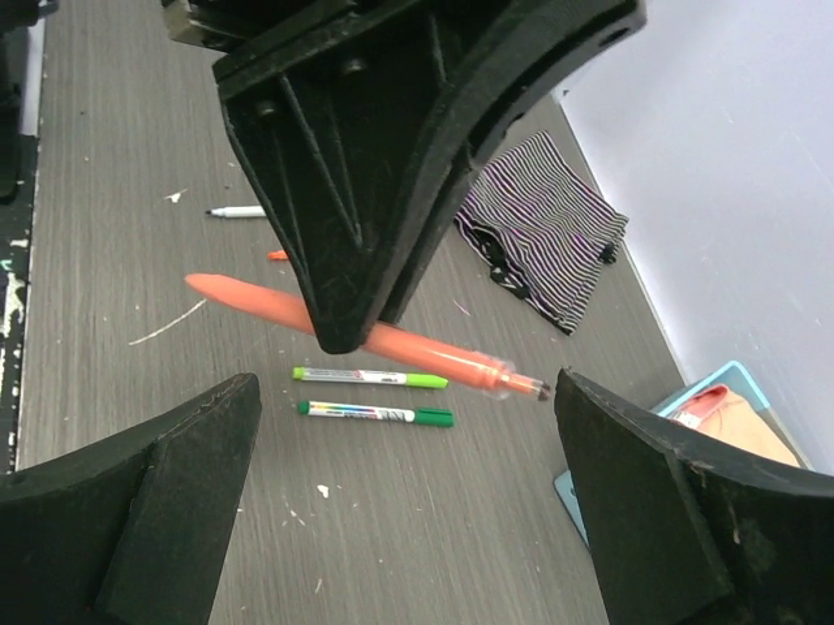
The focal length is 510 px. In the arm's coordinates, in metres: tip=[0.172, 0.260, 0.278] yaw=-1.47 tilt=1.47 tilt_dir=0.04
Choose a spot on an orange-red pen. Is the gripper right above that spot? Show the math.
Orange-red pen: pixel (476, 370)
Where the gripper would land: (215, 531)
Offset right in the picture: about 0.013 m
Offset up in the picture: about -0.002 m
Picture right, in the arm's axes = (cos(yaw), sin(yaw)) = (cos(-1.47), sin(-1.47)) = (0.101, -0.995)
Picture up, in the arm's axes = (-sin(yaw), cos(yaw)) = (0.995, 0.101)
Move = offset right * picture right + offset up * picture up = 0.013 * (0.101, -0.995) + (-0.002) * (0.995, 0.101) = (-0.001, -0.013) m
Target = tip + move = (0.172, 0.260) + (-0.001, -0.013) = (0.171, 0.247) m
Distance to move = sqrt((-0.001)^2 + (-0.013)^2) = 0.013 m
Lined up (within 0.02 m)? 0.013 < 0.02, so yes
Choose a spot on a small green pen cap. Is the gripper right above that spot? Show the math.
Small green pen cap: pixel (438, 417)
Where the gripper would land: (215, 531)
Offset right in the picture: about 0.167 m
Offset up in the picture: about 0.107 m
Picture right, in the arm's axes = (cos(yaw), sin(yaw)) = (cos(-1.47), sin(-1.47)) = (0.101, -0.995)
Picture up, in the arm's axes = (-sin(yaw), cos(yaw)) = (0.995, 0.101)
Move = offset right * picture right + offset up * picture up = 0.167 * (0.101, -0.995) + 0.107 * (0.995, 0.101) = (0.123, -0.155) m
Target = tip + move = (0.172, 0.260) + (0.123, -0.155) = (0.295, 0.105) m
Distance to move = sqrt(0.123^2 + (-0.155)^2) = 0.198 m
Lined up (within 0.02 m)? 0.198 >= 0.02, so no
